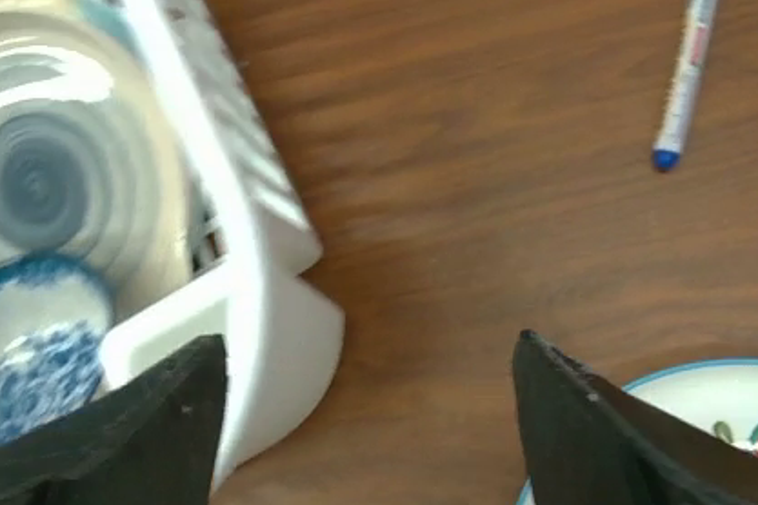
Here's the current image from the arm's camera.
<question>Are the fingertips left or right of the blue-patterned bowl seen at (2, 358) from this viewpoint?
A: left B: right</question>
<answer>B</answer>
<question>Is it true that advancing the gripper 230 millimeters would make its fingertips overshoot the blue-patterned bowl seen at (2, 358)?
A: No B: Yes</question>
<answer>B</answer>
